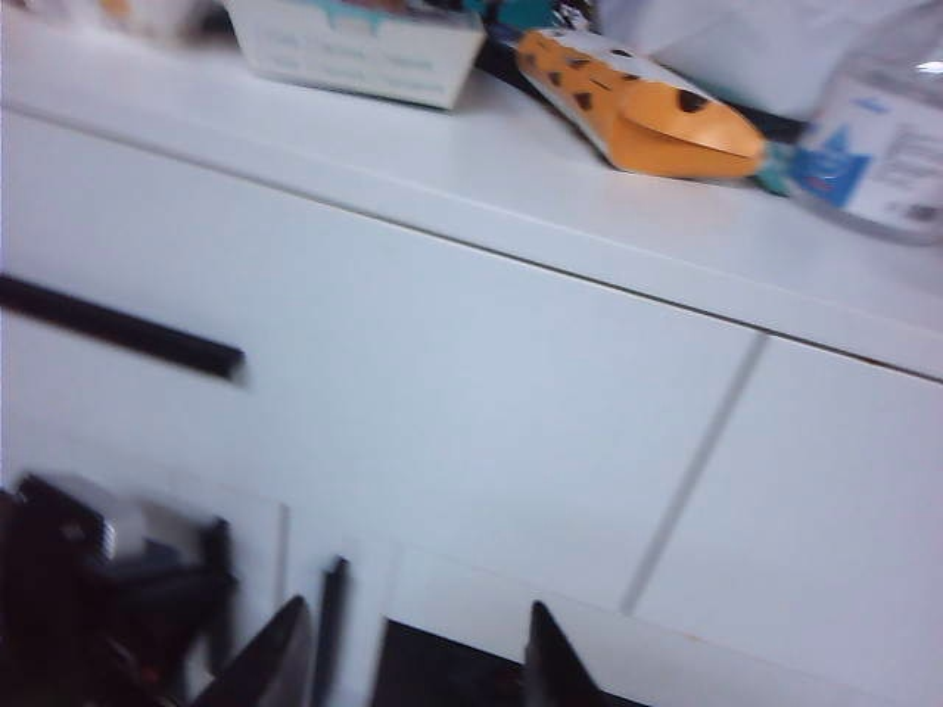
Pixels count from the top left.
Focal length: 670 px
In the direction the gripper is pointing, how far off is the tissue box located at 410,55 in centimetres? roughly 30.7 cm
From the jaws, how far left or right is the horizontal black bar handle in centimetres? left: 17.7 cm
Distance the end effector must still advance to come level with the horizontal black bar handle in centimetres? roughly 22.2 cm
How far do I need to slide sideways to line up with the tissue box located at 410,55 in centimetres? left: 3.3 cm
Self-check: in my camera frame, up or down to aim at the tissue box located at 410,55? up
